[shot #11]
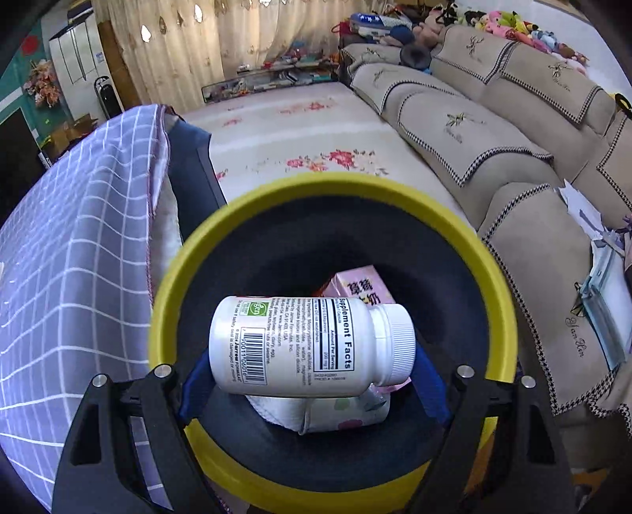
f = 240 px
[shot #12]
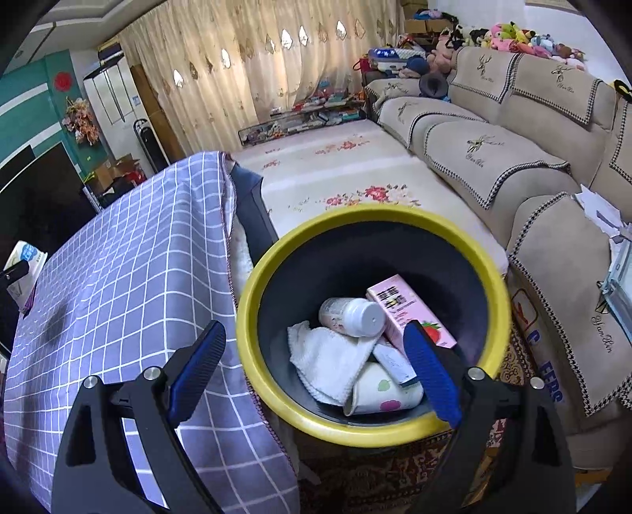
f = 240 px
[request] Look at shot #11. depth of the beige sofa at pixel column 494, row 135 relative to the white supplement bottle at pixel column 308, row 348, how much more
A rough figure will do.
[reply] By about 52 centimetres.
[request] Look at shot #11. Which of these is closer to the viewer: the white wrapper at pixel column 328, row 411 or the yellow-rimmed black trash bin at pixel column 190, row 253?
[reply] Should be the yellow-rimmed black trash bin.
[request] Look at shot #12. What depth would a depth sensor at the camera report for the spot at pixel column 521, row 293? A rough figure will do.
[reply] The camera is 61 centimetres from the spot at pixel column 521, row 293.
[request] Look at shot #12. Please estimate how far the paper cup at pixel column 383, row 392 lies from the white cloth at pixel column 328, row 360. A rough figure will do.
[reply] That's roughly 7 centimetres.
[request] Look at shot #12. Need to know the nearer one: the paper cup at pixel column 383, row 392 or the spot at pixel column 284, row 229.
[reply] Looks like the paper cup at pixel column 383, row 392.
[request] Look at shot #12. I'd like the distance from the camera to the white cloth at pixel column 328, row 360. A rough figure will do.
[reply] The white cloth at pixel column 328, row 360 sits about 25 centimetres away.
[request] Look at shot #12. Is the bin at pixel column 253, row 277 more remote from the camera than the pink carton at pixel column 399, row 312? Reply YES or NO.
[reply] NO
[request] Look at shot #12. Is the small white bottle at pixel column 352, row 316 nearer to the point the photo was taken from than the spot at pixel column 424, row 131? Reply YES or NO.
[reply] YES
